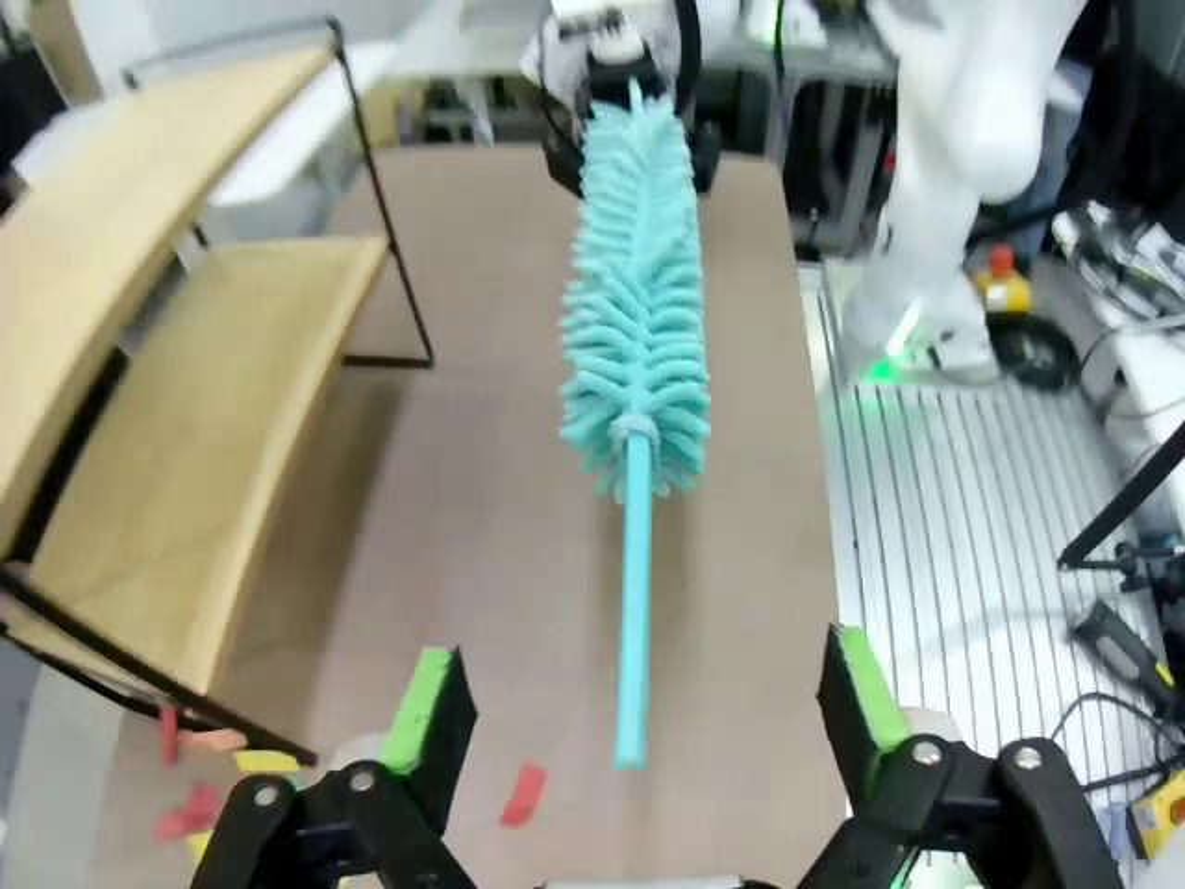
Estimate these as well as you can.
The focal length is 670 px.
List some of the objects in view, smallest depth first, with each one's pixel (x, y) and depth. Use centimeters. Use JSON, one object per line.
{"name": "black yellow handheld tool", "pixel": [1019, 817], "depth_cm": 7.5}
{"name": "red paper scrap", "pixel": [200, 812], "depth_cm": 41.0}
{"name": "red paper scrap", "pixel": [524, 799], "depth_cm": 43.3}
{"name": "yellow paper scrap", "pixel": [265, 762], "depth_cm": 43.8}
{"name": "red paper scrap", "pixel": [169, 717], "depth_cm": 44.9}
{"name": "black yellow handheld tool", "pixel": [1098, 628], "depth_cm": 58.9}
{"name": "orange yellow bottle", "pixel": [1000, 286], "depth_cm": 85.2}

